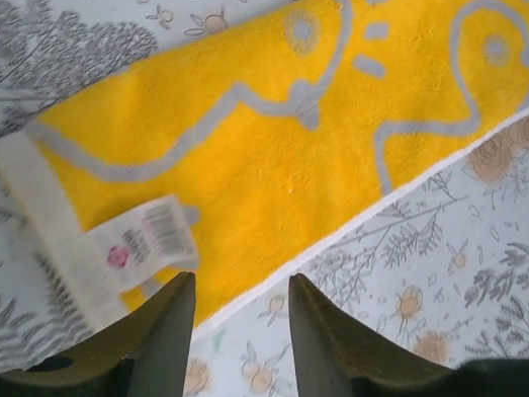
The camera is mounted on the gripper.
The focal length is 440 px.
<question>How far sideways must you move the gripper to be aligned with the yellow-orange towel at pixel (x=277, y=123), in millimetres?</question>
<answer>17 to the right</answer>
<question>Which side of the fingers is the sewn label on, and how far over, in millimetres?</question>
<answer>46 to the left</answer>
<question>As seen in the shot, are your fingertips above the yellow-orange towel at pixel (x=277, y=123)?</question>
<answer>no</answer>
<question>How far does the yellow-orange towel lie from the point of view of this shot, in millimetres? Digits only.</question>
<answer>219</answer>
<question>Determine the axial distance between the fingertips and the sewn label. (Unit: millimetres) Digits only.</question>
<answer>44</answer>
